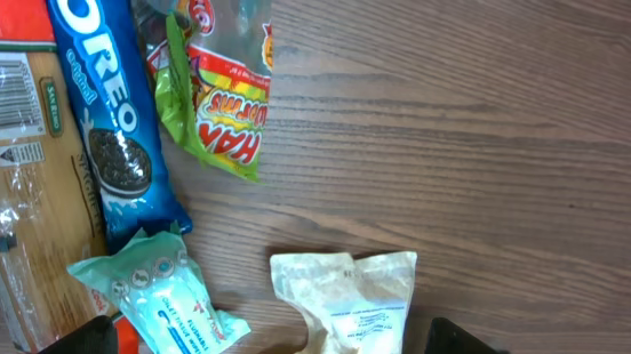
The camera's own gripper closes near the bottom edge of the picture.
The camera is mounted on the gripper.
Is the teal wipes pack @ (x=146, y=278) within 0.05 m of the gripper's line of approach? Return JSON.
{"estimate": false}
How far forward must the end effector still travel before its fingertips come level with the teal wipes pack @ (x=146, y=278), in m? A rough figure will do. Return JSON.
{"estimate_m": 0.12}
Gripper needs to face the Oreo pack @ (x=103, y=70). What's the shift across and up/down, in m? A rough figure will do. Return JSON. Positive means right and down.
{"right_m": -0.10, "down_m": -0.05}
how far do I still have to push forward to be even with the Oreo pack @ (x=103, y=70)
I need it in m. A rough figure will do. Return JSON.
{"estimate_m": 0.16}
